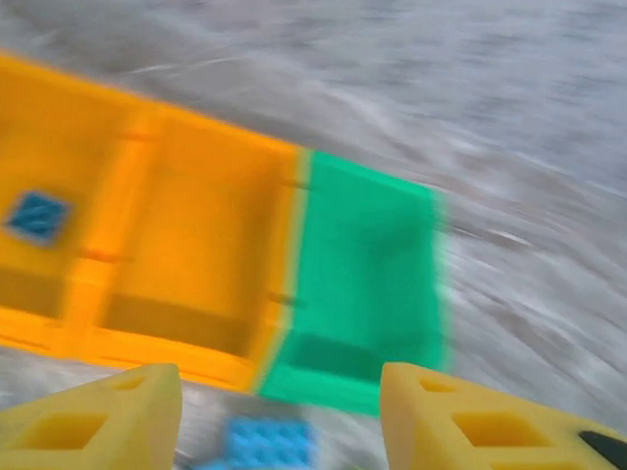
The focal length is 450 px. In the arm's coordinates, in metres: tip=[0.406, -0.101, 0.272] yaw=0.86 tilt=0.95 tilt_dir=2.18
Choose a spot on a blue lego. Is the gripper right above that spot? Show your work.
Blue lego: at (266, 445)
Where the gripper would land: (162, 422)
Error right in the image ≈ 0.072 m
Error up in the image ≈ -0.013 m
Image right, in the arm's axes = (cos(yaw), sin(yaw)) = (cos(0.86), sin(0.86)) = (0.652, 0.758)
Image up, in the arm's axes = (-sin(yaw), cos(yaw)) = (-0.758, 0.652)
Move = error right * image right + error up * image up = 0.072 * (0.652, 0.758) + (-0.013) * (-0.758, 0.652) = (0.057, 0.046) m
Target = tip + move = (0.406, -0.101) + (0.057, 0.046) = (0.463, -0.055) m
Distance to move = sqrt(0.057^2 + 0.046^2) = 0.073 m
Lined up (within 0.02 m)? 0.073 >= 0.02, so no
